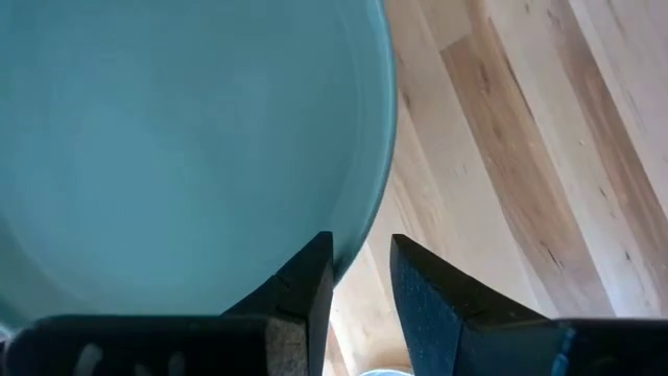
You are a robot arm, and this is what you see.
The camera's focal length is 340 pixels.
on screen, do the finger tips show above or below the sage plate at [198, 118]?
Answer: Below.
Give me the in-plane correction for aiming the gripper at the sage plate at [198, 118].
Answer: Left 6.9 cm, up 3.5 cm.
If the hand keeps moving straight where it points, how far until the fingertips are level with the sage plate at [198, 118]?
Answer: 5.0 cm.
